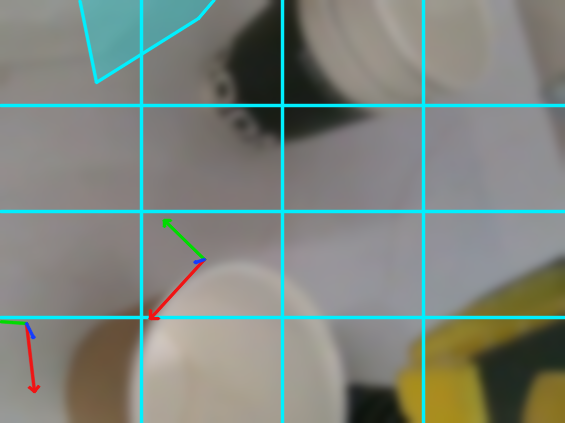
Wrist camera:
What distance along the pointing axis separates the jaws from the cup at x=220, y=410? 12.5 cm forward.
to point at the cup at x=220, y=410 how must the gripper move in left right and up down Go 0.1 cm left and 13.2 cm down.
